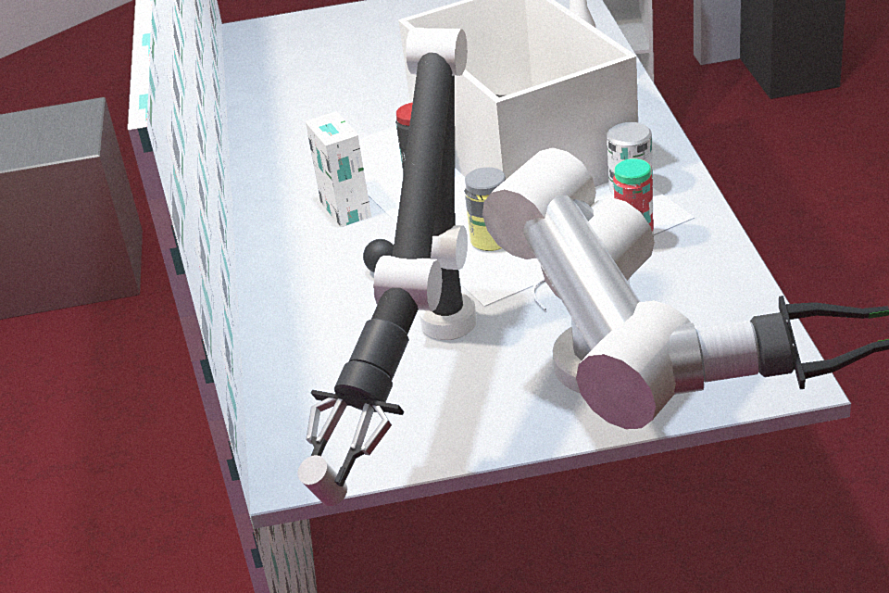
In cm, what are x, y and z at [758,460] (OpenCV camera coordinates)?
(69.1, 35.9, 307.7)

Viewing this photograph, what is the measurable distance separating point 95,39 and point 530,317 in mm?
3597

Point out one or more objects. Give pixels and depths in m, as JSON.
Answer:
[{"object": "box", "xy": [339, 169], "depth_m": 2.323}]

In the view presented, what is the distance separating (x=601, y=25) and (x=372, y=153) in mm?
640

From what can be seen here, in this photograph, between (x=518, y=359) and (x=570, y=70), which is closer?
(x=518, y=359)

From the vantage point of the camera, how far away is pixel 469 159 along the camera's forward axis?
95.22 inches

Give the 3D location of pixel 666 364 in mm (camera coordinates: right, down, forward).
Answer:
(260, 80, 1642)

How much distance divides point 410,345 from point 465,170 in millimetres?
468

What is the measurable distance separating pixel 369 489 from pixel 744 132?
2.67 metres

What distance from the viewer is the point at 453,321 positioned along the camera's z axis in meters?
2.08

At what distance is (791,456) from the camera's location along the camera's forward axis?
307.6 cm

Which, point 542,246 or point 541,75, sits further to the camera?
point 541,75

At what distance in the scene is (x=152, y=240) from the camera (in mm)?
4076

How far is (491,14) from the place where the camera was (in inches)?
101.26

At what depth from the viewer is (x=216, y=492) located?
3.18 m

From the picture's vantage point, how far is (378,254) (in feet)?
7.29

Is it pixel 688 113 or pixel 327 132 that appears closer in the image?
pixel 327 132

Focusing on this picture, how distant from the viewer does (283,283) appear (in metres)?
2.27
